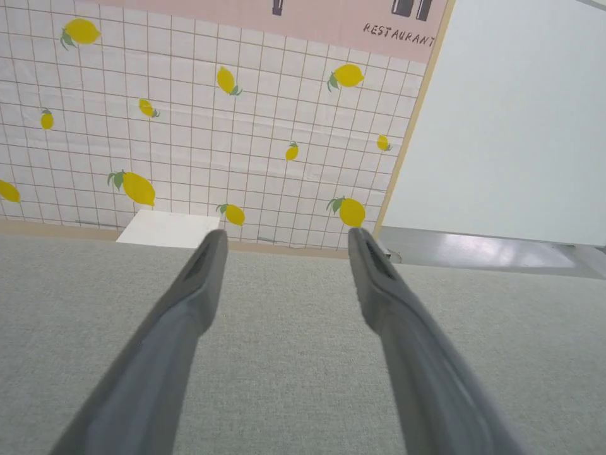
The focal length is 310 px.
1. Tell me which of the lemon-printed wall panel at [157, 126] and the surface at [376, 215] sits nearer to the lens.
The lemon-printed wall panel at [157, 126]
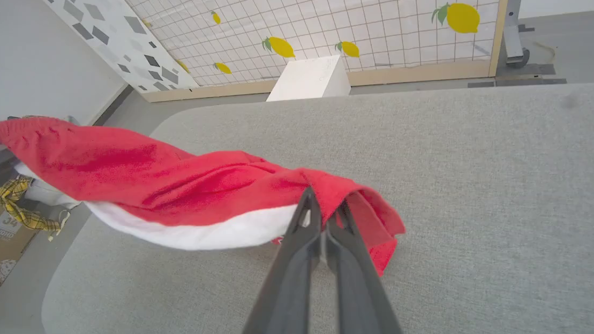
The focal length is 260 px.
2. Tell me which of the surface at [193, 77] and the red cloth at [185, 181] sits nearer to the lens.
The red cloth at [185, 181]
